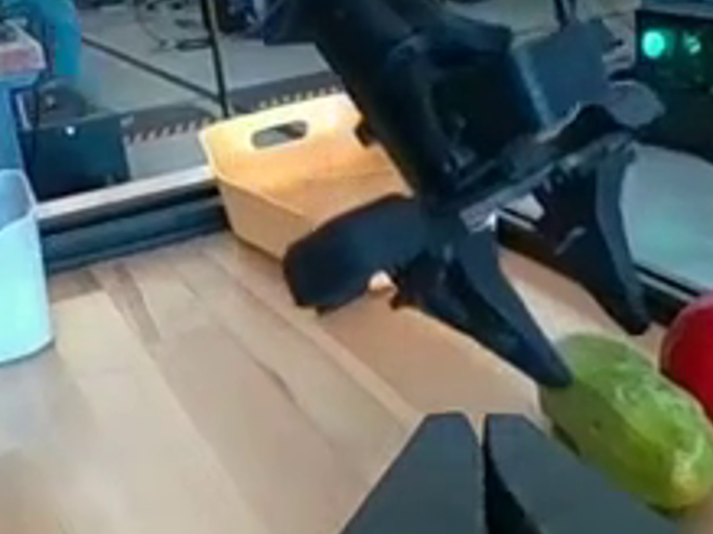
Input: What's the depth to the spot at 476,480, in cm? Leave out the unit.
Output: 8.7
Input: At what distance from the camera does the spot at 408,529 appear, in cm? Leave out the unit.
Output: 7.8
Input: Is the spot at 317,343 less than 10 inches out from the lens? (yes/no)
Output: no
